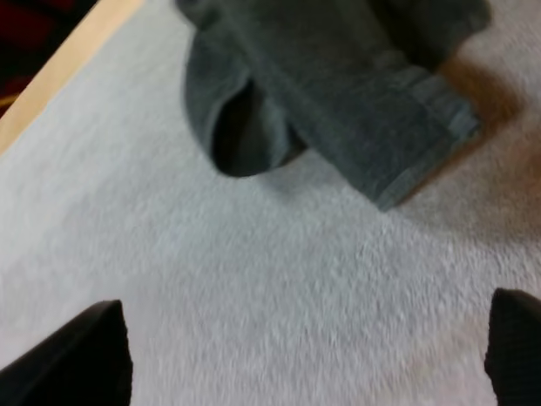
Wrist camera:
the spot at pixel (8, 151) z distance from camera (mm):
662
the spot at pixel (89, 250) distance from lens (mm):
493
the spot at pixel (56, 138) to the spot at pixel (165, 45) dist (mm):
192
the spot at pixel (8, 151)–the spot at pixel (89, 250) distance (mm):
253
